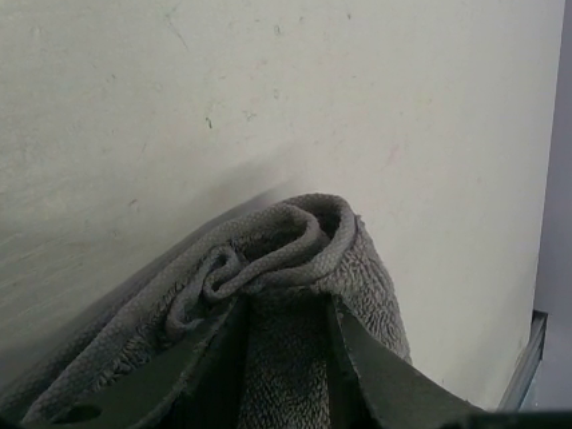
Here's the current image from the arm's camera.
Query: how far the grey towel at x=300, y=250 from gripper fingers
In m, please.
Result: Roughly 0.015 metres.
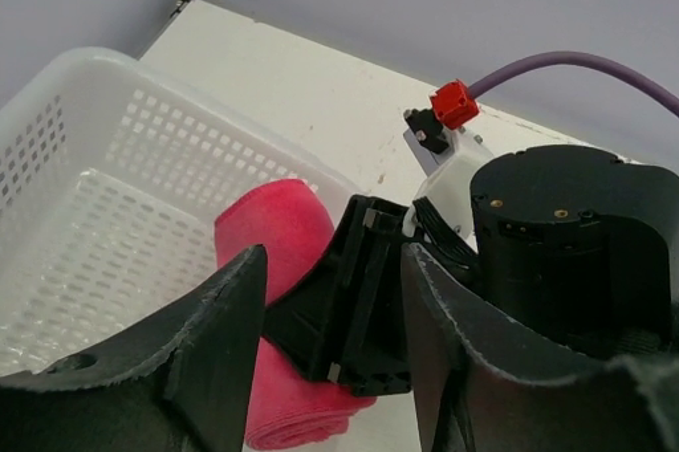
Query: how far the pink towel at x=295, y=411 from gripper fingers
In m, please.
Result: Roughly 0.156 metres.
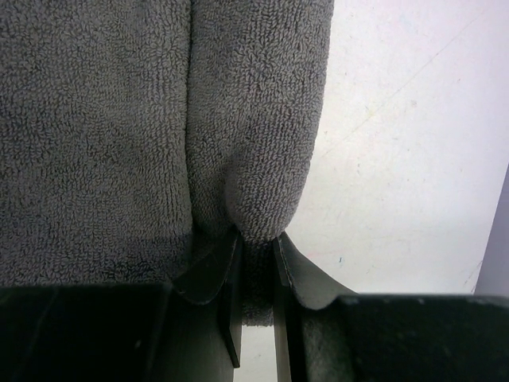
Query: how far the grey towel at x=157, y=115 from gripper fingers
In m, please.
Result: Roughly 0.068 metres.
